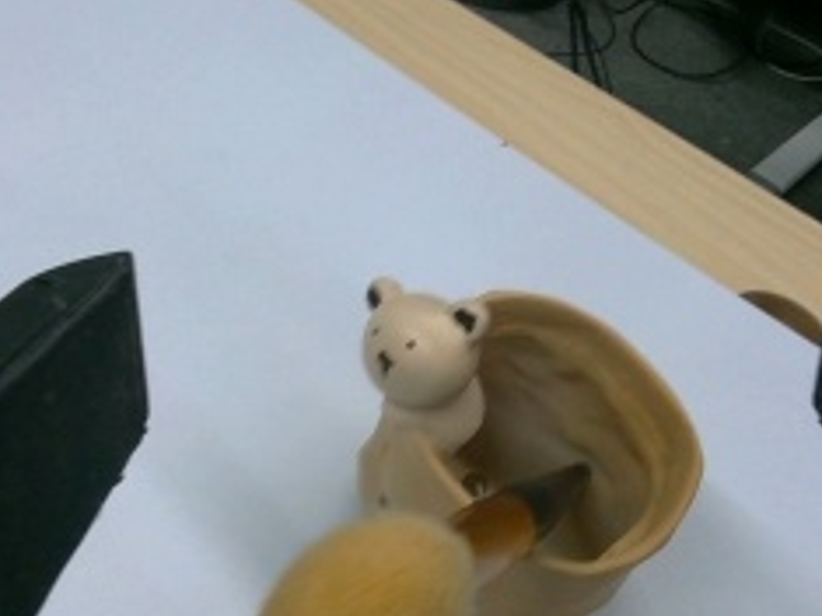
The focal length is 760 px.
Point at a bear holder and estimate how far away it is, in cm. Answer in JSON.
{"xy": [522, 390], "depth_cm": 23.0}
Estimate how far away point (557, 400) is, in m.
0.226
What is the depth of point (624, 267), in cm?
32.3
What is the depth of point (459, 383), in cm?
17.2
